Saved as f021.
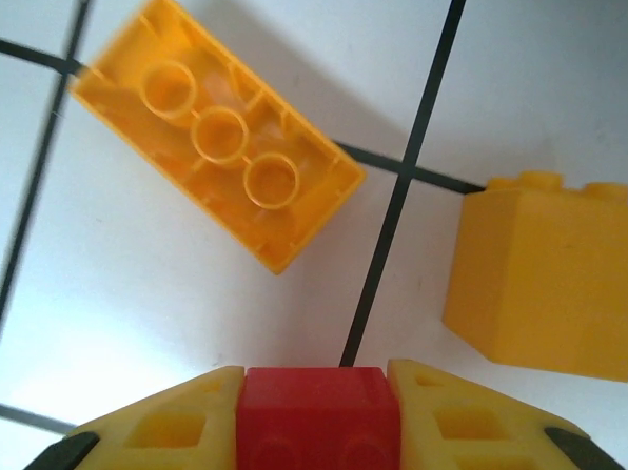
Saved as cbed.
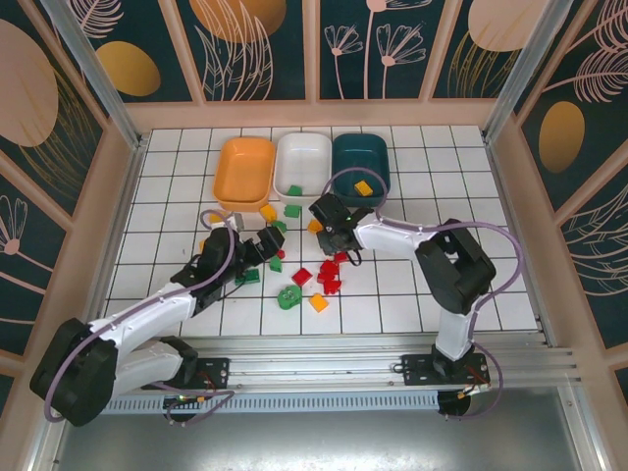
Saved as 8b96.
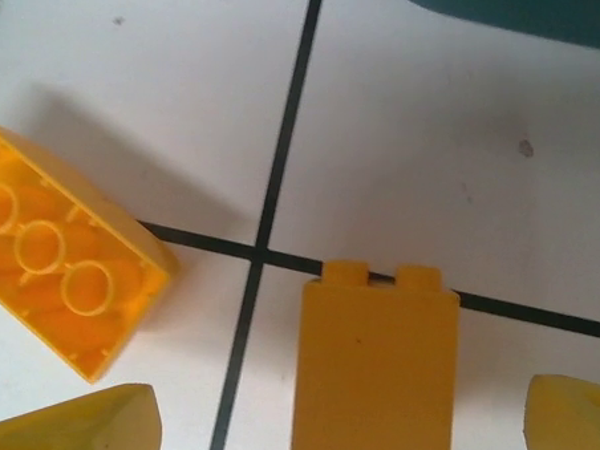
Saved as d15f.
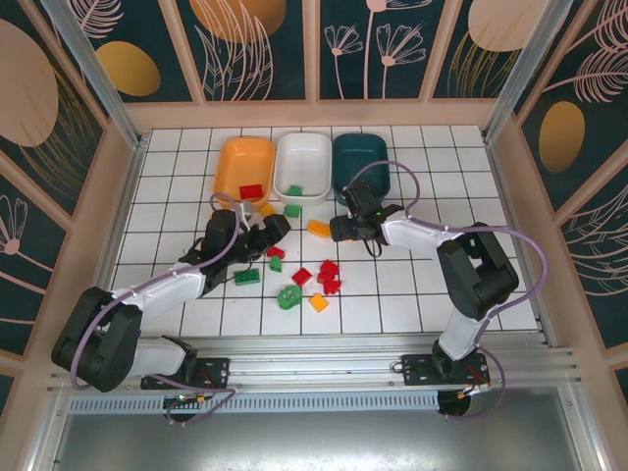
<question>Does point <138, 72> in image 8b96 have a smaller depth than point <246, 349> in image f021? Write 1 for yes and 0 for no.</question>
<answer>0</answer>
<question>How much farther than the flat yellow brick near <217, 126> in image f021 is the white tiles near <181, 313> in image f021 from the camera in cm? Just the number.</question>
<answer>2.1</answer>
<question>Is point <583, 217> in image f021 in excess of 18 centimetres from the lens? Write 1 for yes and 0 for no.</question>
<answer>0</answer>
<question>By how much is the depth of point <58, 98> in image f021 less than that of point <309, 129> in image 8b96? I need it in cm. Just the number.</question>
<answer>2.7</answer>
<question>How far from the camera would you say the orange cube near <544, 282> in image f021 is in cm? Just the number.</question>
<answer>8.9</answer>
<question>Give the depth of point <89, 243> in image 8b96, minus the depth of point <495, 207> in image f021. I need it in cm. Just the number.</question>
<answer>3.2</answer>
